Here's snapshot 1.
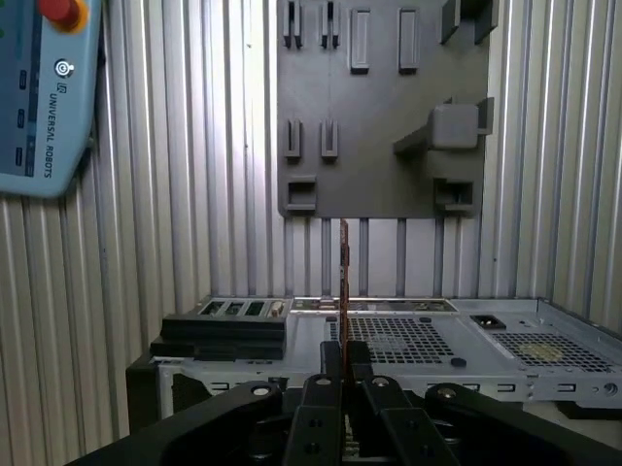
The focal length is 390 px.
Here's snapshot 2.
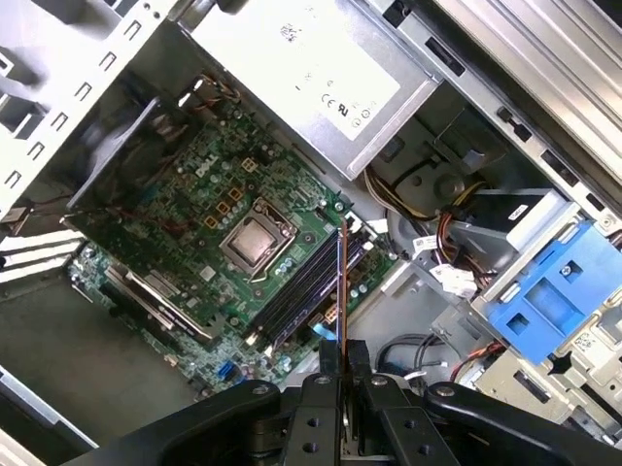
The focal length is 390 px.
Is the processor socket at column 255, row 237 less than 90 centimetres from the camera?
Yes
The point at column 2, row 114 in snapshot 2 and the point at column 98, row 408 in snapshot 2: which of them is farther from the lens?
The point at column 2, row 114 in snapshot 2
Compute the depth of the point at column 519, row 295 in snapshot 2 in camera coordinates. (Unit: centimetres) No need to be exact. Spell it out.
Twenty-three centimetres
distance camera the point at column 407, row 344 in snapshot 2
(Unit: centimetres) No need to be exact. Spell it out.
Forty centimetres
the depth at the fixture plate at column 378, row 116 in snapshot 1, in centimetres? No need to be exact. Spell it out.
Thirty-eight centimetres
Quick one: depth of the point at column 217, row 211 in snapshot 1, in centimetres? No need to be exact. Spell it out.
Forty centimetres
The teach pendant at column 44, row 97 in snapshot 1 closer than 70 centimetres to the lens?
Yes
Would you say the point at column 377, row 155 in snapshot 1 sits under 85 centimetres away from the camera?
Yes
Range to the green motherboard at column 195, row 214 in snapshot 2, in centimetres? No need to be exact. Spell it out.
Thirty-eight centimetres
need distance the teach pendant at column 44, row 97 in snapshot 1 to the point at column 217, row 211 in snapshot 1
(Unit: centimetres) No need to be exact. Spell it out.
Nineteen centimetres
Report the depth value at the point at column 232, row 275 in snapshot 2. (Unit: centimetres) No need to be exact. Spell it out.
Thirty-nine centimetres
